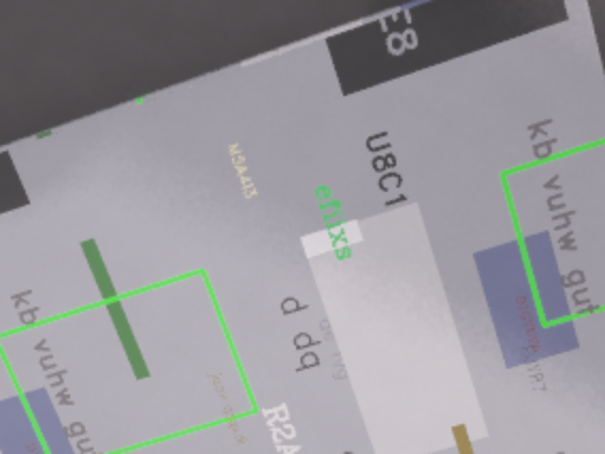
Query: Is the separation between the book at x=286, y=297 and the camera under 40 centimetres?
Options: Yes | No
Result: Yes
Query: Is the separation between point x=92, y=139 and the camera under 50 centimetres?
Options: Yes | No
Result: Yes
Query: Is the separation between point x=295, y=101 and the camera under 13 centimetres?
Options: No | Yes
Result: No
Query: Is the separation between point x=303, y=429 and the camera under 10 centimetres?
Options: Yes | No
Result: No
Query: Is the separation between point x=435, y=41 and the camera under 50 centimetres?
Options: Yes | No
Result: Yes
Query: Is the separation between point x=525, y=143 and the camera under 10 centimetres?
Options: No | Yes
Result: No
